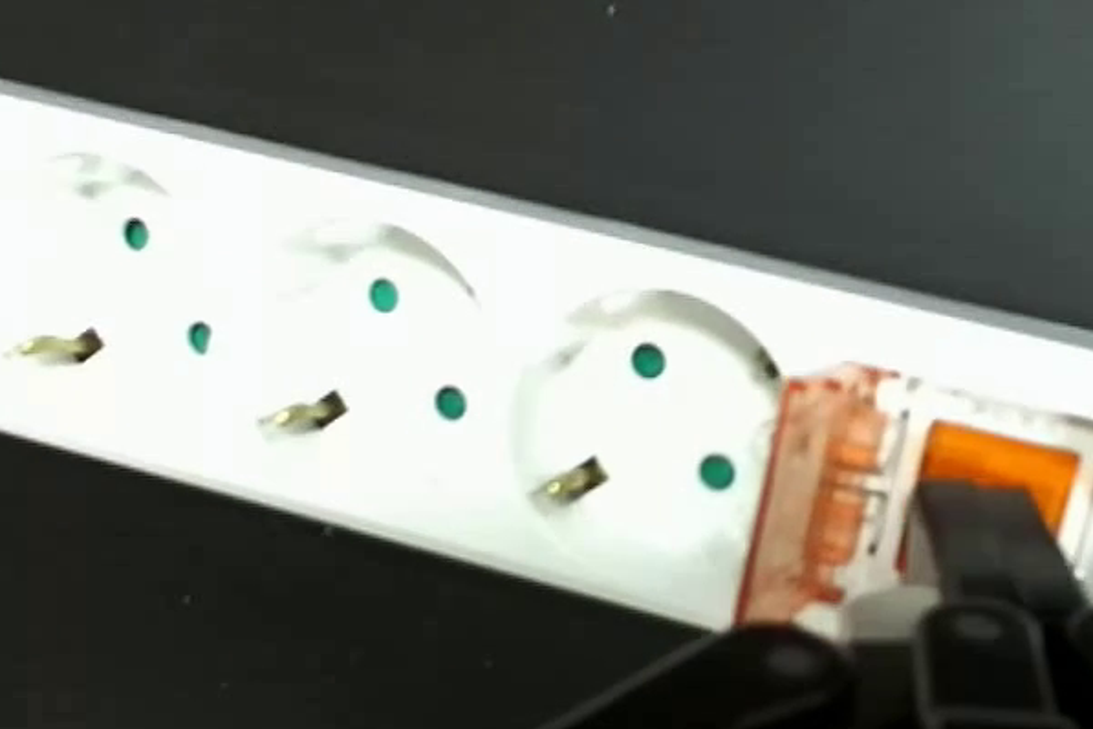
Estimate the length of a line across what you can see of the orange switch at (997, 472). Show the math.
True size ≈ 2.0 cm
Opposite edges: (922, 448), (1069, 495)
Apparent size = √((1069 − 922)² + (495 − 448)²) = 154 px
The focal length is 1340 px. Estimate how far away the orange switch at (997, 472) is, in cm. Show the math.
Distance = focal length × true size / apparent size = 1340 × 2.0 / 154 = 17.4 cm
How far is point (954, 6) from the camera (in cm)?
20.5
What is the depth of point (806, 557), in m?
0.180
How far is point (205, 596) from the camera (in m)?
0.239
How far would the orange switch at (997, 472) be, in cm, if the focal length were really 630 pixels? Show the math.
Distance = focal length × true size / apparent size = 630 × 2.0 / 154 = 8.2 cm
